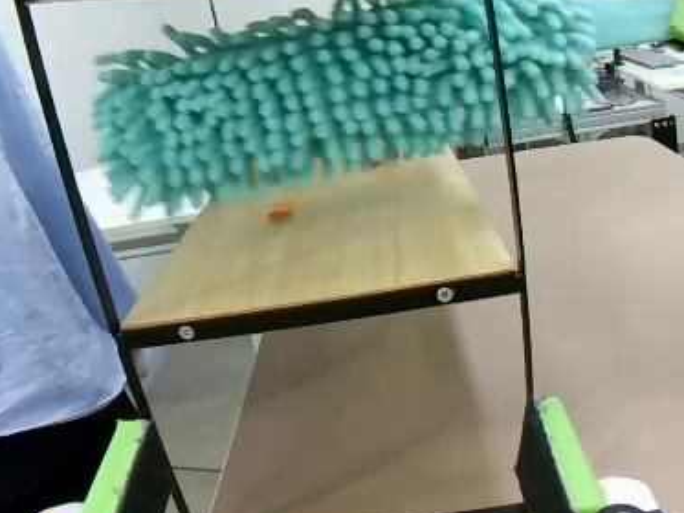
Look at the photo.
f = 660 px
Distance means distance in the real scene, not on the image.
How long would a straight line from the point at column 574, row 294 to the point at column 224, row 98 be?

41.6 cm

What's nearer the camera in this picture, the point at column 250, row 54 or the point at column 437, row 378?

the point at column 250, row 54

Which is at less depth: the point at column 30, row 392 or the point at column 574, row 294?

the point at column 30, row 392

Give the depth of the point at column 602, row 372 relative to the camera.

47.7 cm

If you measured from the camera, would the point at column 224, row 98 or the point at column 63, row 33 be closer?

the point at column 224, row 98

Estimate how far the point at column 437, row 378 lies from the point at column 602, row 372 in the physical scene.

13.1 cm

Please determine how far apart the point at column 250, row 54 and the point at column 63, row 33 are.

224.6 cm

